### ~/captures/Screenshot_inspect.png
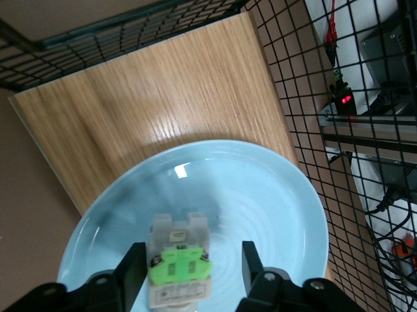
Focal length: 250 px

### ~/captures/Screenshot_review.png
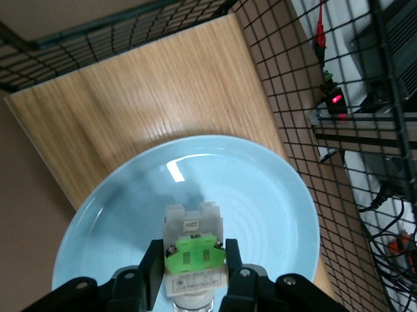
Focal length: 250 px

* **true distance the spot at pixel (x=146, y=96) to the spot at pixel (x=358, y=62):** 39.0 cm.
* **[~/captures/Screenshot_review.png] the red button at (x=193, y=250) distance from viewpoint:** 14.8 cm.
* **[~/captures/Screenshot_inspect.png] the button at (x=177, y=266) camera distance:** 13.4 cm.
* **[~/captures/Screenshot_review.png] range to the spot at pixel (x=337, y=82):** 38.4 cm.
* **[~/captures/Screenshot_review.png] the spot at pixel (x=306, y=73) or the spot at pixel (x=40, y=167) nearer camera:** The spot at pixel (x=40, y=167).
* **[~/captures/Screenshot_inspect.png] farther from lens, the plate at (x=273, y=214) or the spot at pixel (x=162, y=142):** The plate at (x=273, y=214).
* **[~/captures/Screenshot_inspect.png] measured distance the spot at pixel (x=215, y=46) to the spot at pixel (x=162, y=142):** 7.1 cm.
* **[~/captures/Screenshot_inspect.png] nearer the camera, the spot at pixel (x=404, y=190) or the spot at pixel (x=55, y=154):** The spot at pixel (x=55, y=154).
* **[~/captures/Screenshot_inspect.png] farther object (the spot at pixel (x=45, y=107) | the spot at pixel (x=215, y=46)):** The spot at pixel (x=215, y=46).
